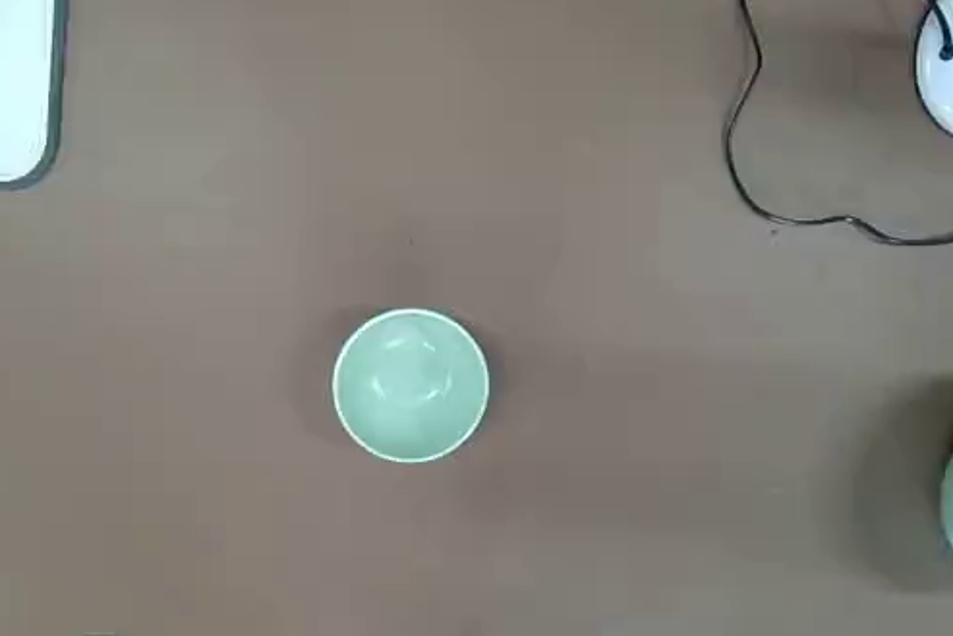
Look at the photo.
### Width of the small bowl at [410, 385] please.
126 mm.

